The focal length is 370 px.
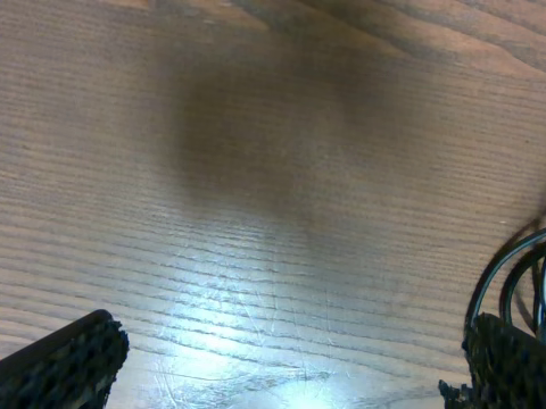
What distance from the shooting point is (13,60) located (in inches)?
7.56

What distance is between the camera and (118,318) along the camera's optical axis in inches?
8.00

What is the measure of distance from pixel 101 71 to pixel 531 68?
0.233m

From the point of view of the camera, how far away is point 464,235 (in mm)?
204

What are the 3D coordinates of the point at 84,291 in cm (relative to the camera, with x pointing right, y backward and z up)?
(-10.0, -20.2, -4.6)

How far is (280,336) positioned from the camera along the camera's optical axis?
8.11 inches

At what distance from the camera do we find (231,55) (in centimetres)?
19.4

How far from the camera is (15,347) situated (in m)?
0.203

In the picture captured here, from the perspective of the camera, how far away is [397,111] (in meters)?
0.198

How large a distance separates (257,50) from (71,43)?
0.094 meters

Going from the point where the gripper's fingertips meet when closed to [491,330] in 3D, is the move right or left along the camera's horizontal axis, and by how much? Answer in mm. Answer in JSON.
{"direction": "right", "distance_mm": 48}

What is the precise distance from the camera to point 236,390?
0.682 feet

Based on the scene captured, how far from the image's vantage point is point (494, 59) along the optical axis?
7.75 inches

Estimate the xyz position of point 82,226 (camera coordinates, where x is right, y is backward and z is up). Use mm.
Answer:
(-99, -199, -12)

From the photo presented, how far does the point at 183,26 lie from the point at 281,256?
0.428 feet

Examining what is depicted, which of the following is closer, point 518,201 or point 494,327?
point 494,327

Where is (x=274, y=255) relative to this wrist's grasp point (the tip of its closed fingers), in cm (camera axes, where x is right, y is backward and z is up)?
(-0.4, -10.7, 0.6)

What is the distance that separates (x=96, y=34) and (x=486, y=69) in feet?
0.684

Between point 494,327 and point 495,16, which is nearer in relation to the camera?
point 494,327

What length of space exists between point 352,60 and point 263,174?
0.254ft

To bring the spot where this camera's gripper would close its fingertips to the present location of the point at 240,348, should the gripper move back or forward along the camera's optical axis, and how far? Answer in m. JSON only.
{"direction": "forward", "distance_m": 0.111}

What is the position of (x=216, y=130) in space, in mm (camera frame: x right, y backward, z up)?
(-29, -197, 39)

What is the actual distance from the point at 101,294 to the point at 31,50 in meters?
0.130

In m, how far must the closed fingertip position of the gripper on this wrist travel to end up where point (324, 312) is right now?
0.116
